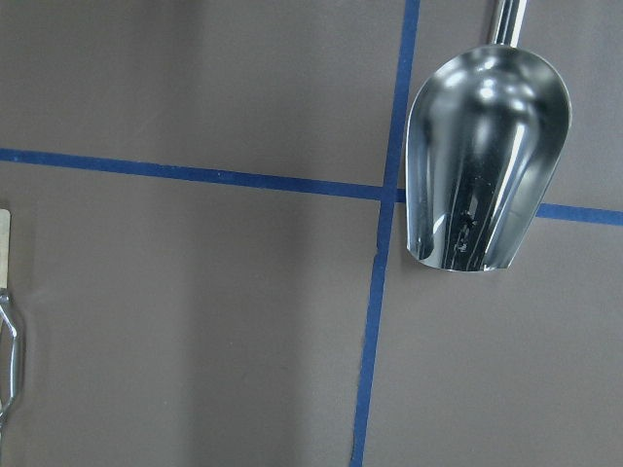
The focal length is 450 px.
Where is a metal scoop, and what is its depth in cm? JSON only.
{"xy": [482, 155], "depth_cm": 29.1}
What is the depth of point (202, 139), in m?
0.335
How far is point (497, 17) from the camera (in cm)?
30.9
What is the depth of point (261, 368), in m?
0.344
